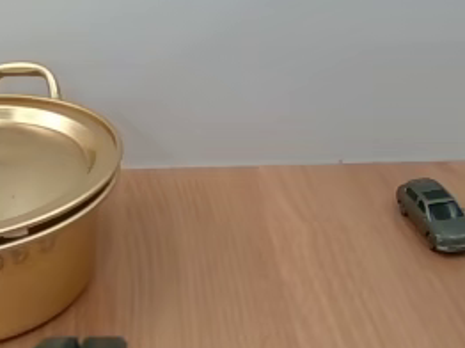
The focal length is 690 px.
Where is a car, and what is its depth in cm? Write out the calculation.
Location: (426, 203)
Opposite edges: (419, 231), (456, 201)
Apparent span = sqrt((456 - 419)^2 + (231 - 201)^2) = 48 px
True span ≈ 2.9 cm
Depth = focal length * true span / apparent span = 690 * 2.9 / 48 = 41.7 cm
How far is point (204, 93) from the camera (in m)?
0.481
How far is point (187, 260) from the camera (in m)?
0.404
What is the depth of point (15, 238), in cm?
30.4
